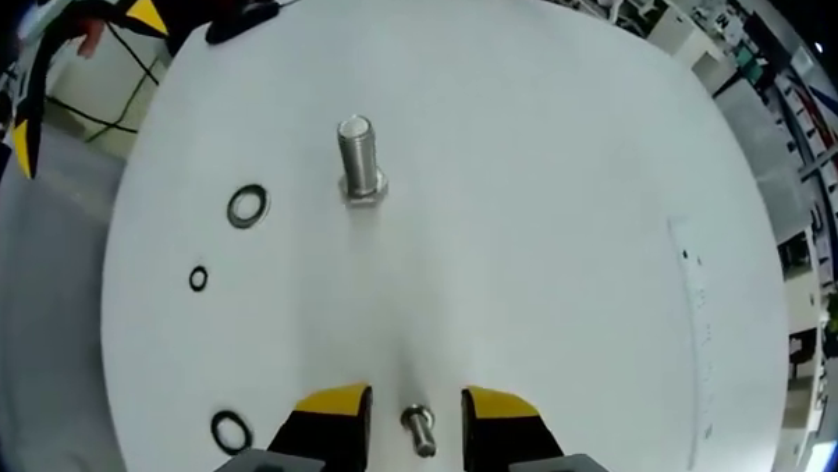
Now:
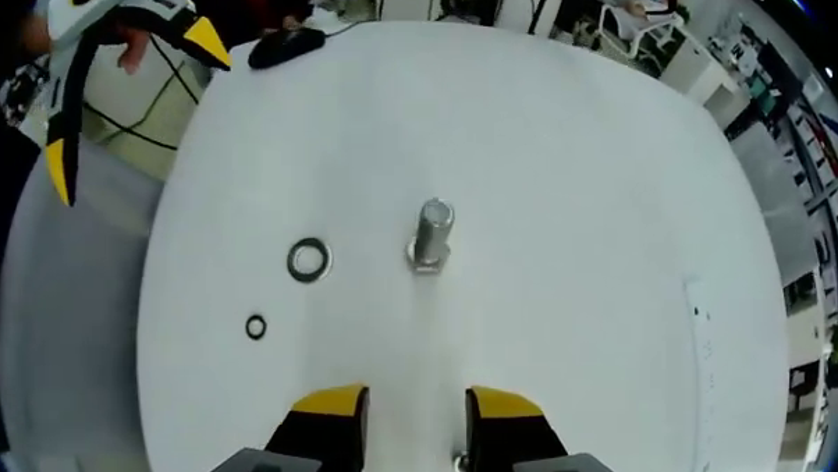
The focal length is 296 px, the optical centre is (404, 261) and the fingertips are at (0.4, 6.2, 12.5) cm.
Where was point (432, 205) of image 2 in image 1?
[350, 121]
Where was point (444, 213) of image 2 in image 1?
[362, 124]
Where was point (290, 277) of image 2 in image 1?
[229, 224]
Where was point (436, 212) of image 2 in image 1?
[353, 125]
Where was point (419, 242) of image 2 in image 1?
[349, 171]
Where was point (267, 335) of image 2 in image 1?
[208, 286]
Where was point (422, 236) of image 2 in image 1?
[347, 159]
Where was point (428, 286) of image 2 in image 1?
[367, 221]
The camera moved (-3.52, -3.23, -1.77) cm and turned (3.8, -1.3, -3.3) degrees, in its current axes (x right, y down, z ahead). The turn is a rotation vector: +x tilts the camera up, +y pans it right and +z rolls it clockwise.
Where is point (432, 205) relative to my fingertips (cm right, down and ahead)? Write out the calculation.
Same point in image 1: (350, 121)
Lens distortion: small
Corrected for the turn = (350, 121) rotated by (-3.8, 1.3, 3.3) degrees = (366, 142)
Shift in x = 366 − 432 = -66 px
Pixels from centre = 366 − 404 = -38 px
Depth = (focal length × move right − pixels from centre × move ahead) ÷ shift = (296 × (-3.52) − (-38) × (-1.77)) ÷ (-66) = (-1041.92 − 67.26) ÷ (-66) = -1109.18 ÷ (-66) = 16.8 cm
Right of the camera = (x − centre x) × depth ÷ focal length = (432 − 404) × 16.8 ÷ 296 = 1.6 cm
Down from the camera = (y − centre y) × depth ÷ focal length = (205 − 261) × 16.8 ÷ 296 = -3.2 cm
From the fingertips = (right, down, depth) − fingertips = (1.6, -3.2, 16.8) − (0.4, 6.2, 12.5) = (1.2, -9.4, 4.3) cm
Is that point where the fingertips would close? no
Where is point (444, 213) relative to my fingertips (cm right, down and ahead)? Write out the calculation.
Same point in image 1: (362, 124)
Lens distortion: small
Corrected for the turn = (362, 124) rotated by (-3.8, 1.3, 3.3) degrees = (377, 146)
Shift in x = 377 − 444 = -67 px
Pixels from centre = 377 − 404 = -27 px
Depth = (focal length × move right − pixels from centre × move ahead) ÷ shift = (296 × (-3.52) − (-27) × (-1.77)) ÷ (-67) = (-1041.92 − 47.79) ÷ (-67) = -1089.71 ÷ (-67) = 16.3 cm
Right of the camera = (x − centre x) × depth ÷ focal length = (444 − 404) × 16.3 ÷ 296 = 2.2 cm
Down from the camera = (y − centre y) × depth ÷ focal length = (213 − 261) × 16.3 ÷ 296 = -2.6 cm
From the fingertips = (right, down, depth) − fingertips = (2.2, -2.6, 16.3) − (0.4, 6.2, 12.5) = (1.8, -8.8, 3.8) cm
Is that point where the fingertips would close? no
